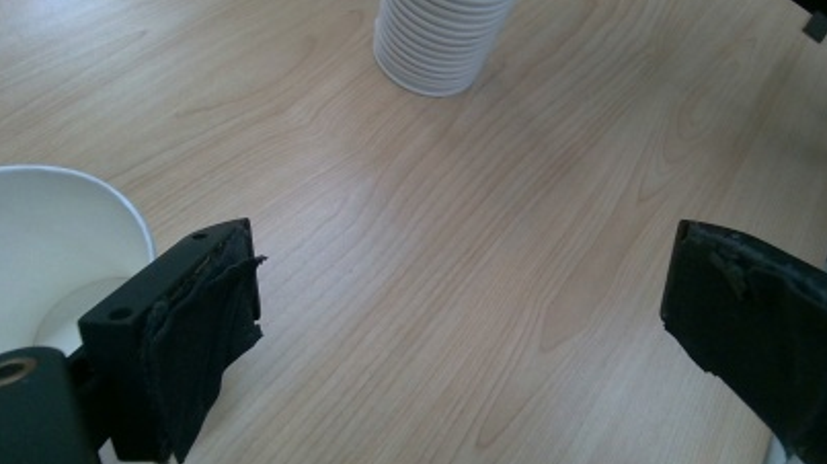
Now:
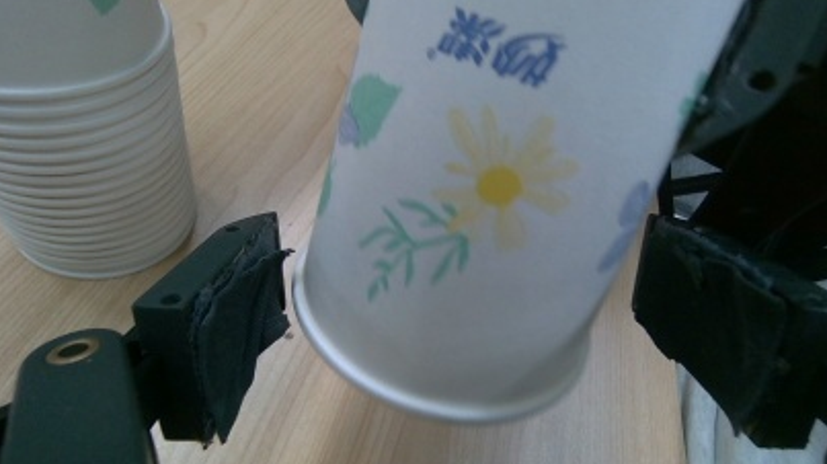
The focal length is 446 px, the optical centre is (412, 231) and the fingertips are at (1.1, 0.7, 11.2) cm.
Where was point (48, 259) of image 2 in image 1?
[389, 64]
